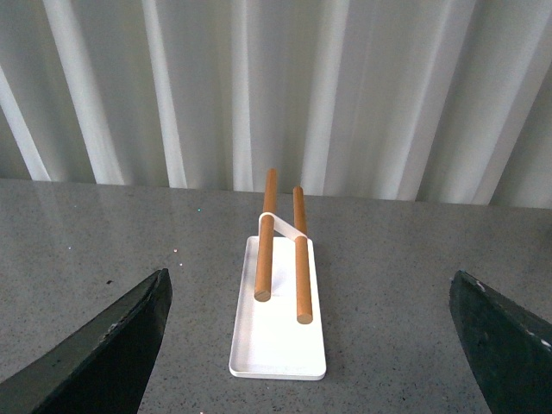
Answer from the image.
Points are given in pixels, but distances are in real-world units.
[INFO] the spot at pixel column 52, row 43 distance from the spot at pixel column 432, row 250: 75 cm.
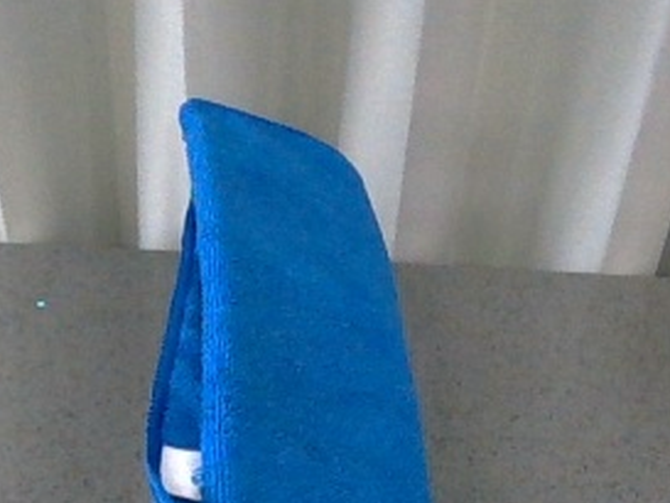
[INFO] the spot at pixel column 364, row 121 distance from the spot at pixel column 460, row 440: 24 cm.
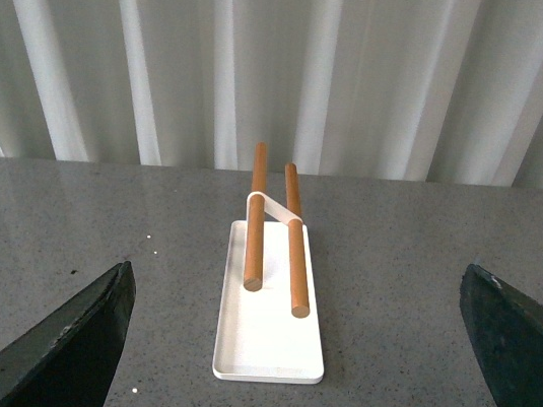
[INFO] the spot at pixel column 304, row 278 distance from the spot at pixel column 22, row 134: 66 cm.
